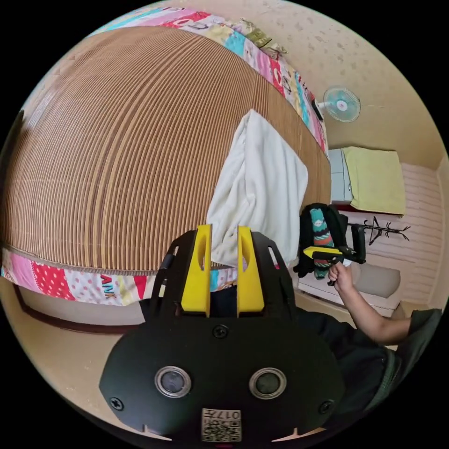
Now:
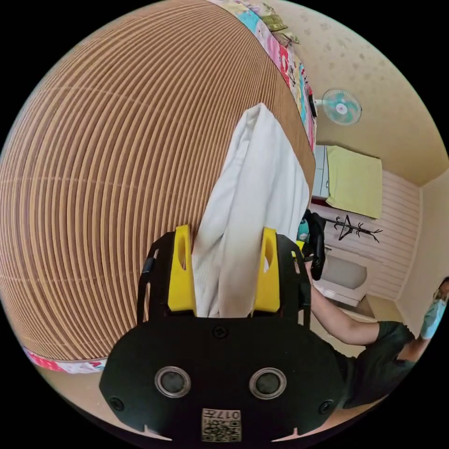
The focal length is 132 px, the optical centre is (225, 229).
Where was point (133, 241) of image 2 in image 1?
[167, 166]
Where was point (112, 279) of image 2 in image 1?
[148, 184]
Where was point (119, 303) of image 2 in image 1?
[146, 203]
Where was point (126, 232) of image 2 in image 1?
[164, 161]
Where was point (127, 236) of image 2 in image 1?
[164, 163]
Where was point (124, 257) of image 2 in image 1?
[159, 174]
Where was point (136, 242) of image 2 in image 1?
[168, 167]
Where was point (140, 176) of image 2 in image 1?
[174, 138]
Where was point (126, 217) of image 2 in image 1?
[165, 153]
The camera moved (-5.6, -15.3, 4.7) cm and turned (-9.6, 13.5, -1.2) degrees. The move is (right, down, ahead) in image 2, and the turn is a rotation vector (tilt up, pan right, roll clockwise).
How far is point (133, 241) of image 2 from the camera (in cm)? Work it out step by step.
In image 1: (167, 166)
Lens distortion: too large to triangulate
Depth ≈ 10.7 cm
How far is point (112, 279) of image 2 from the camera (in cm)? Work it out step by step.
In image 1: (148, 184)
Lens distortion: too large to triangulate
Depth ≈ 9.4 cm
